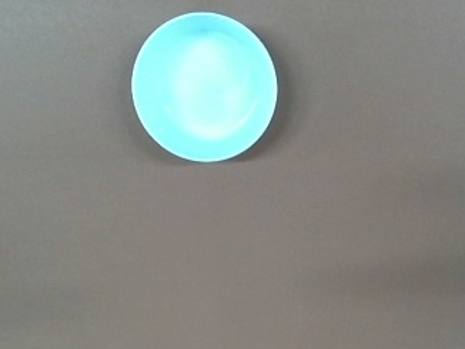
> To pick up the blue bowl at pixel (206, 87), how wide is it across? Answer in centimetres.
12.5 cm
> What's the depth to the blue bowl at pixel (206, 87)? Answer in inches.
19.6 in
